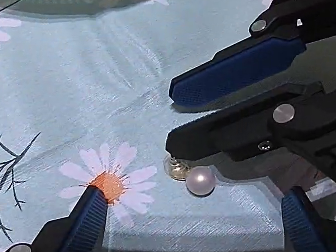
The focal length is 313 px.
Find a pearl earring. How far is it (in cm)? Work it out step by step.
Pixel: (200, 179)
Opposite edges: (185, 181), (216, 181)
Apparent span = 216 − 185 = 31 px
True span ≈ 1.3 cm
Depth = focal length × true span / apparent span = 313 × 1.3 / 31 = 13.1 cm
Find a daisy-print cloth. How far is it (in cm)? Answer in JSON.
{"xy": [72, 96], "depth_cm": 14.2}
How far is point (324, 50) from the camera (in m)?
0.177
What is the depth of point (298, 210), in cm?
10.0
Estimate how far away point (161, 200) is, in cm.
12.3
